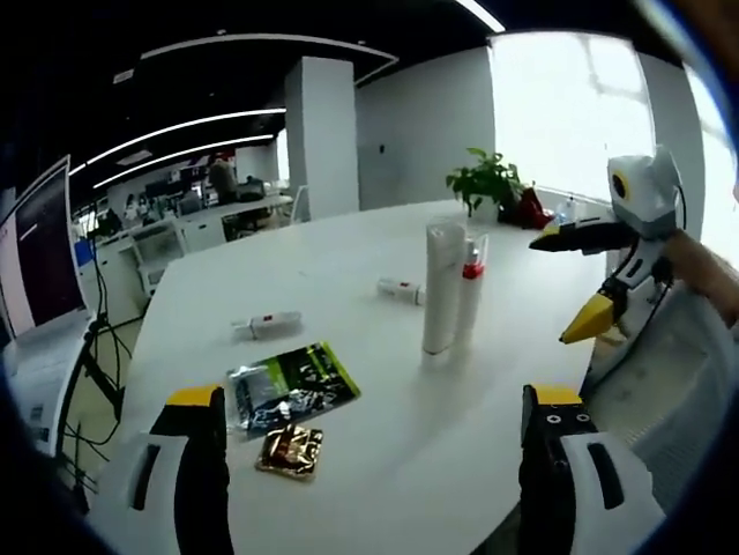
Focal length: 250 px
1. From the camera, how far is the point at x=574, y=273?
53.3 centimeters.
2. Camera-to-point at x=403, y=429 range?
22.1 centimeters or so.
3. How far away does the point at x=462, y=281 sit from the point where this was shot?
The camera is 26.9 centimeters from the point at x=462, y=281.
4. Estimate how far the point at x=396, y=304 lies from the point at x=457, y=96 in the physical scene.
About 281.9 centimeters apart.
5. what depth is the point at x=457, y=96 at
Maybe 210.0 centimeters.
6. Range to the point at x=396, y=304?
45.1 centimeters.
